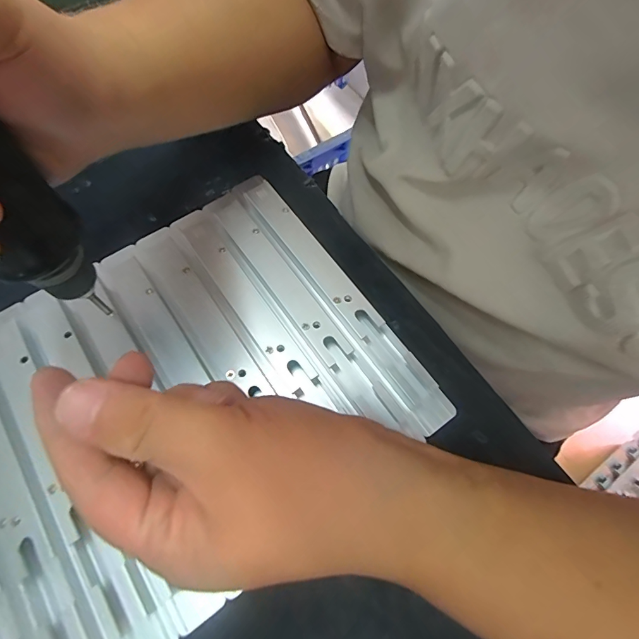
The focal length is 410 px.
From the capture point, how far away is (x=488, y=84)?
192 millimetres

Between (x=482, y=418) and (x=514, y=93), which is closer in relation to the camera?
(x=514, y=93)

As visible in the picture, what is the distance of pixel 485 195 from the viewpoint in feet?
0.79

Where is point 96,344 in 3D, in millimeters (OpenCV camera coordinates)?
(-136, 15, 250)

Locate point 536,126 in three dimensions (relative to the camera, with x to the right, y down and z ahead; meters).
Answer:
(0.103, -0.092, 0.190)

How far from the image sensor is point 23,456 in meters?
0.22

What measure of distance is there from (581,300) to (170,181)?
0.922 feet

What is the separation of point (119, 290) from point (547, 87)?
0.26 metres

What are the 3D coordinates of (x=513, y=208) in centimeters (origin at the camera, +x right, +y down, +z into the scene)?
(11.3, -6.4, 23.3)

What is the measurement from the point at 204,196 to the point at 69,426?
205 mm

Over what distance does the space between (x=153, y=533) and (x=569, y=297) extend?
0.21 m

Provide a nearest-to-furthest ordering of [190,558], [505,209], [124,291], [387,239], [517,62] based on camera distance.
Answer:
[190,558], [517,62], [505,209], [124,291], [387,239]

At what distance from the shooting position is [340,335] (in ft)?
0.84

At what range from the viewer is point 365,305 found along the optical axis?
24.8cm

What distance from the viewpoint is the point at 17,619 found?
0.19 m

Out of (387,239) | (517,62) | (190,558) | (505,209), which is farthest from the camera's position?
(387,239)

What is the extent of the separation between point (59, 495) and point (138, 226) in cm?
17.4

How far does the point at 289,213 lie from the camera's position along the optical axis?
277mm

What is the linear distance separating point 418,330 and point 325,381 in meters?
0.07

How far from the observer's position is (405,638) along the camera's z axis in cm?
19.8

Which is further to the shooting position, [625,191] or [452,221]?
[452,221]

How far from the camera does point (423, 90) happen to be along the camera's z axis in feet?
0.77

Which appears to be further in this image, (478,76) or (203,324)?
(203,324)
